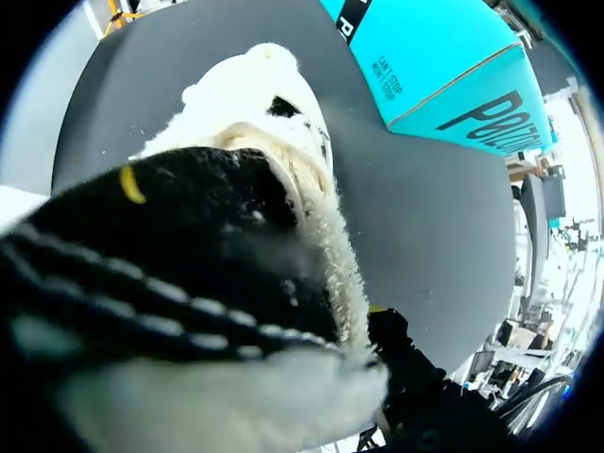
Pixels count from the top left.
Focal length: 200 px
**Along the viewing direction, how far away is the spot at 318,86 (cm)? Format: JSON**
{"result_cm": 15.1}

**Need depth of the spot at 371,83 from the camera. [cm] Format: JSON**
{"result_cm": 15.6}

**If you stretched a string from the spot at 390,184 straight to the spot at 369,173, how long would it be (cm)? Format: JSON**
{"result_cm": 2.3}

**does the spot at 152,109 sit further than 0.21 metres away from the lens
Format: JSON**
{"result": false}

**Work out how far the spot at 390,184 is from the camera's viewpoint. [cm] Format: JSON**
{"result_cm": 16.2}

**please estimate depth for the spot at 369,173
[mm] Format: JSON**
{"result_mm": 157}

